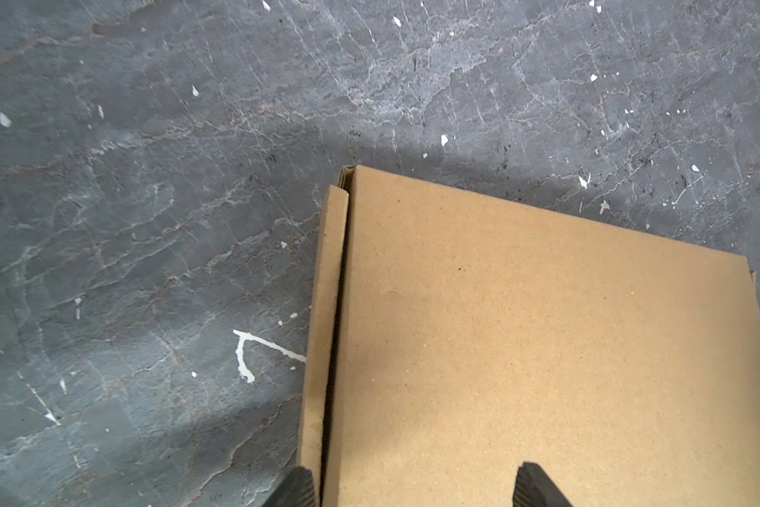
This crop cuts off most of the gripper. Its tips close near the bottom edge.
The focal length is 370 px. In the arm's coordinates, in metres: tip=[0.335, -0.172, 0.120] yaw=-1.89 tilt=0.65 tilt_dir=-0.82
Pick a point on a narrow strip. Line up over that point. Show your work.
Narrow strip: at (326, 310)
Going straight down, the gripper lands at: (376, 447)
Offset right in the picture ≈ -0.016 m
Offset up in the picture ≈ 0.044 m
Picture right, in the arm's axes = (cos(yaw), sin(yaw)) = (cos(-1.89), sin(-1.89)) = (-0.314, -0.949)
Picture up, in the arm's axes = (-sin(yaw), cos(yaw)) = (0.949, -0.314)
Move = offset right * picture right + offset up * picture up = -0.016 * (-0.314, -0.949) + 0.044 * (0.949, -0.314) = (0.047, 0.001) m
New position = tip + move = (0.335, -0.172) + (0.047, 0.001) = (0.382, -0.171) m
Length of the move = sqrt(0.047^2 + 0.001^2) = 0.047 m
Lined up before moving (within 0.02 m)? 0.047 >= 0.02, so no
